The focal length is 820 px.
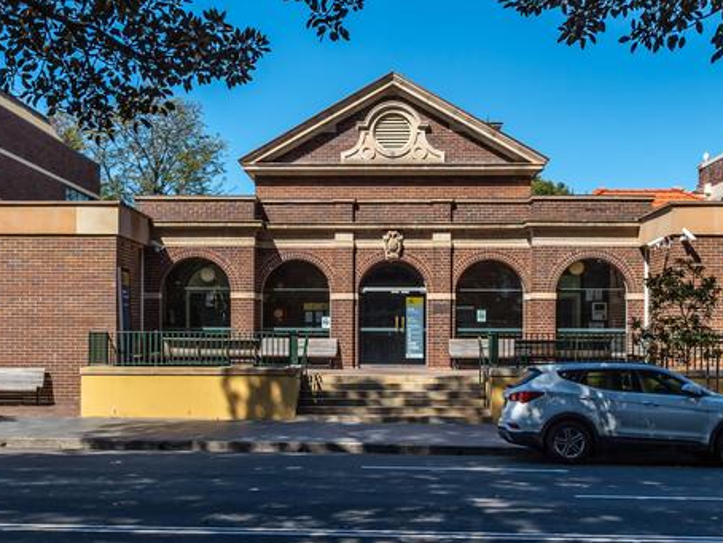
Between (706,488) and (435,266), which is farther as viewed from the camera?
(435,266)

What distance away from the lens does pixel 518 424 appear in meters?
12.6

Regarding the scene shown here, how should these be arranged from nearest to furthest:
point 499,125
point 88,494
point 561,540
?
point 561,540 → point 88,494 → point 499,125

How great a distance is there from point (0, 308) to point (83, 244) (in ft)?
7.79

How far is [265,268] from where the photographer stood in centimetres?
2344

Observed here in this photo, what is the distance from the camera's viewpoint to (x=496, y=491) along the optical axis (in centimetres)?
995

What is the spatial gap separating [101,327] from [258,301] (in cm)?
494

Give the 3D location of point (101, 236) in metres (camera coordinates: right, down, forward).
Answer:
(-6.10, -0.82, 19.82)

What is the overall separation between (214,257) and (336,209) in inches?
143

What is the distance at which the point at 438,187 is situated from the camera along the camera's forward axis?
24528mm

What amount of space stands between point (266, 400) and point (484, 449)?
18.1ft

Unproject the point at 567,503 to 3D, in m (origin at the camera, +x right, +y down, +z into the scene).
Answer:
(2.33, 2.63, 9.08)

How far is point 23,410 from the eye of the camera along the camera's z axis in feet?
61.6

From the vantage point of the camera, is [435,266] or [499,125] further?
[499,125]

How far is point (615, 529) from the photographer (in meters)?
7.71

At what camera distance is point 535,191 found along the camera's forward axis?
62305mm

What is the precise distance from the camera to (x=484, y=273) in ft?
76.0

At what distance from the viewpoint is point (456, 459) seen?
13.3 m

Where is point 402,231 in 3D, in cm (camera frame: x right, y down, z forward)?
(115, -111, 2292)

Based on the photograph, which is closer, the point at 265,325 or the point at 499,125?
the point at 265,325

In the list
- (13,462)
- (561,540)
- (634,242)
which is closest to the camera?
(561,540)

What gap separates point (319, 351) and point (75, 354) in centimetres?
625

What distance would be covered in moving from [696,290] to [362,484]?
8.80m
